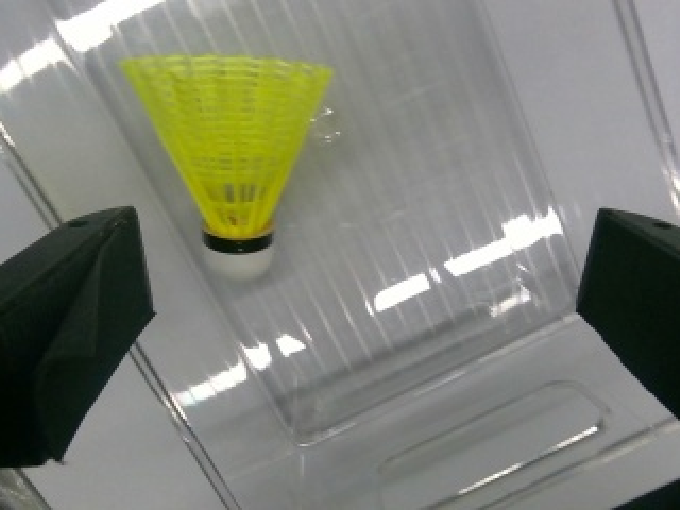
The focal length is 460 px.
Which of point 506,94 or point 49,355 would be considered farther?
point 506,94

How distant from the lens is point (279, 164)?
0.500 ft

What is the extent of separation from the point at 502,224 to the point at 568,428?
0.365ft

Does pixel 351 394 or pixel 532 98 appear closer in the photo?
pixel 532 98

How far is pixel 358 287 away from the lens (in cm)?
20.1

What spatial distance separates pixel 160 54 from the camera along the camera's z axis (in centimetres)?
17.5

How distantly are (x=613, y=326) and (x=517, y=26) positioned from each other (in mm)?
143

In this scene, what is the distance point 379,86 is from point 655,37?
0.118 metres

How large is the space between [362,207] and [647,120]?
0.422ft

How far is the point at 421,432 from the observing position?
0.721 ft

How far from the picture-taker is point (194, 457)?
21.3cm

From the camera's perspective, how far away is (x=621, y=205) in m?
0.203

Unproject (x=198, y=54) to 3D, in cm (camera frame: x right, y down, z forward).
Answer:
(-5.4, -7.7, 17.6)

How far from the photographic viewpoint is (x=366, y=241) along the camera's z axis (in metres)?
0.197

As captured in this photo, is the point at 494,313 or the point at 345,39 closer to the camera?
the point at 345,39

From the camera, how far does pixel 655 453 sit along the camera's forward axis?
0.234 metres

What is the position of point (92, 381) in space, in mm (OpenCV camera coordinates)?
(-41, 21, 75)
